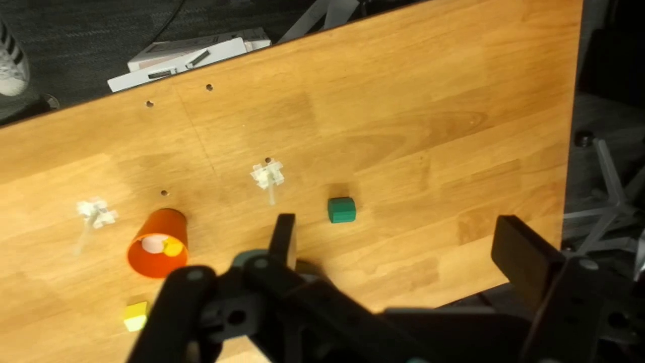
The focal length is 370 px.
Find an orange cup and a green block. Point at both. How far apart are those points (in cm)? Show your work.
Orange cup: at (164, 226), depth ≈ 50.7 cm
Green block: at (341, 207), depth ≈ 57.1 cm
Offset in the image plane ≈ 24.6 cm
Depth offset = 57.1 - 50.7 = 6.4 cm
Total distance = √(offset in the image plane² + depth offset²) = √(24.6² + 6.4²) = 25.4 cm
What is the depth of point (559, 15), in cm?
54.5
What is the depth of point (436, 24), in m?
0.514
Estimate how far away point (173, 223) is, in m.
0.523
